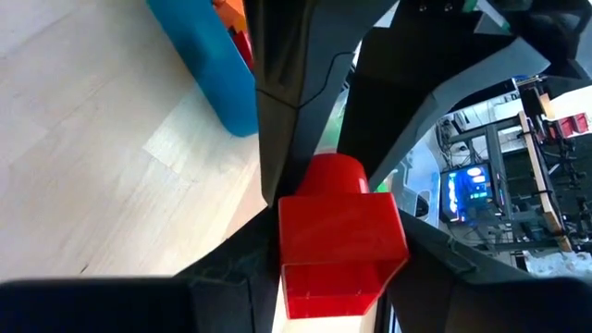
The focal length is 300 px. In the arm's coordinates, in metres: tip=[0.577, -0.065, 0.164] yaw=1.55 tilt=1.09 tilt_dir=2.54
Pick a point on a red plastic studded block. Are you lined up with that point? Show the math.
Red plastic studded block: pixel (342, 236)
Going straight down, the gripper lands at: (141, 264)
Gap right in the picture ≈ -0.020 m, ignoring height (the point only appears right of the landing spot because of the viewpoint)
Gap up in the picture ≈ -0.014 m, ignoring height (the point only appears above the landing spot because of the viewpoint)
Picture right, in the arm's axes = (cos(yaw), sin(yaw)) = (cos(1.55), sin(1.55)) = (0.021, 1.000)
Picture up, in the arm's axes = (-sin(yaw), cos(yaw)) = (-1.000, 0.021)
Move = gap right * picture right + gap up * picture up = -0.020 * (0.021, 1.000) + (-0.014) * (-1.000, 0.021) = (0.014, -0.020) m
Goal = tip + move = (0.577, -0.065) + (0.014, -0.020) = (0.591, -0.085) m
Length of the move = sqrt(0.014^2 + (-0.020)^2) = 0.024 m
Lined up (within 0.02 m)? 0.024 >= 0.02, so no
